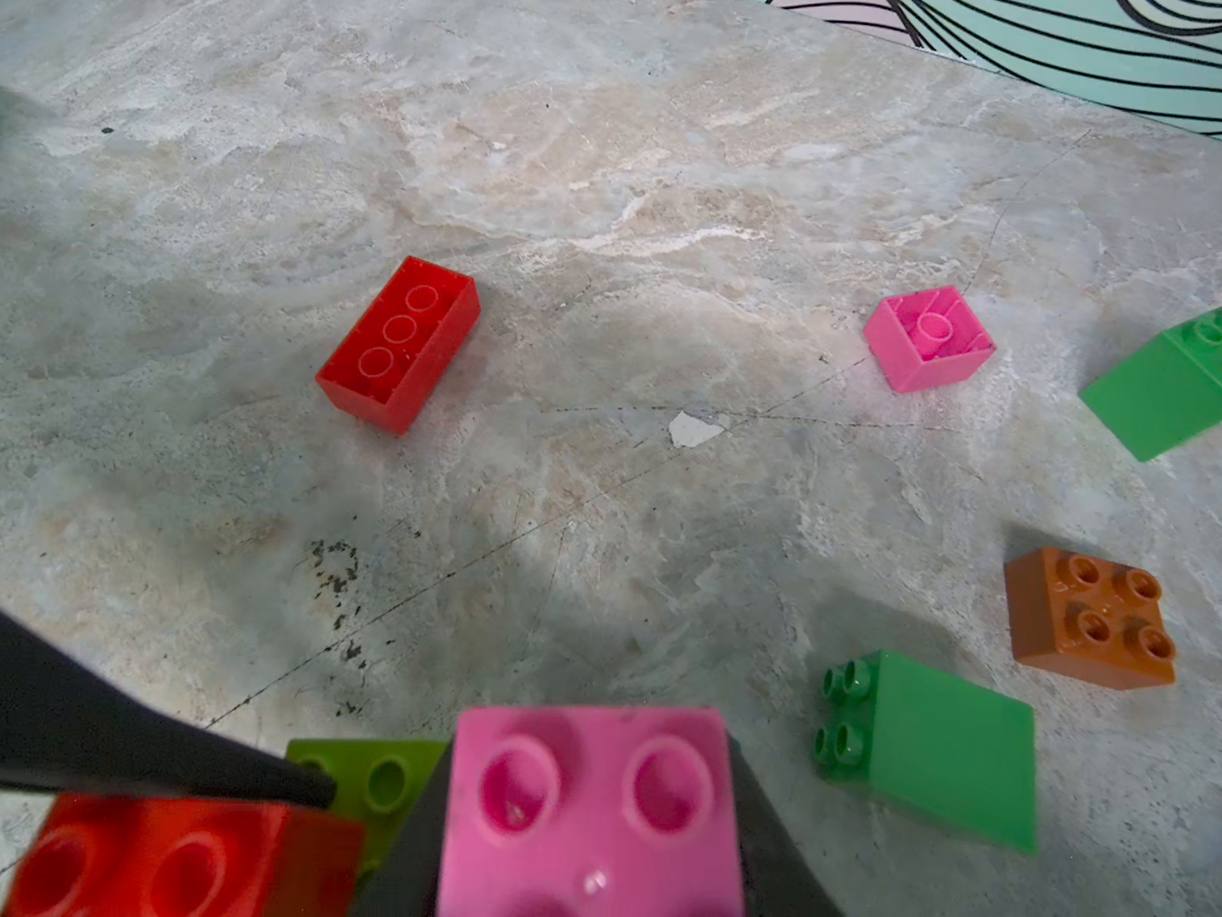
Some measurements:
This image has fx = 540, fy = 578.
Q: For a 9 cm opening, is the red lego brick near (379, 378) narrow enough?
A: Yes.
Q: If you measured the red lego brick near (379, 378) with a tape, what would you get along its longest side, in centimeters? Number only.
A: 6.6
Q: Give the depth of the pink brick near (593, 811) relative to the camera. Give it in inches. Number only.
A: 2.2
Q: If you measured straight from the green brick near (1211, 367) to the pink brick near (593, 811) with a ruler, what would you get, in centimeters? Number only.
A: 26.1
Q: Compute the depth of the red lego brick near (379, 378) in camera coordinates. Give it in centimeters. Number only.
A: 19.8
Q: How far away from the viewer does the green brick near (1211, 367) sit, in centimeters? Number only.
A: 18.8
